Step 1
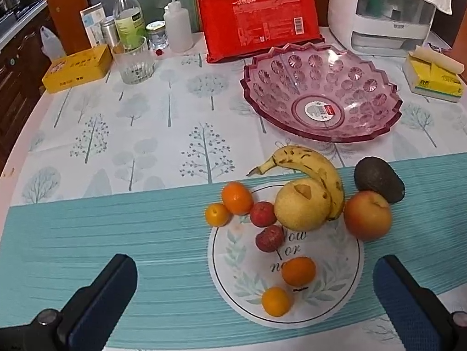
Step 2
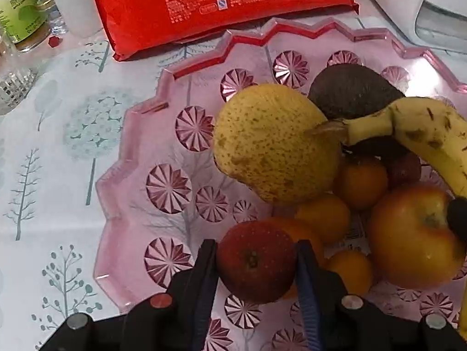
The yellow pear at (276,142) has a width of 7.1 cm.
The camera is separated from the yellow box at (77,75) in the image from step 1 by 57.5 cm.
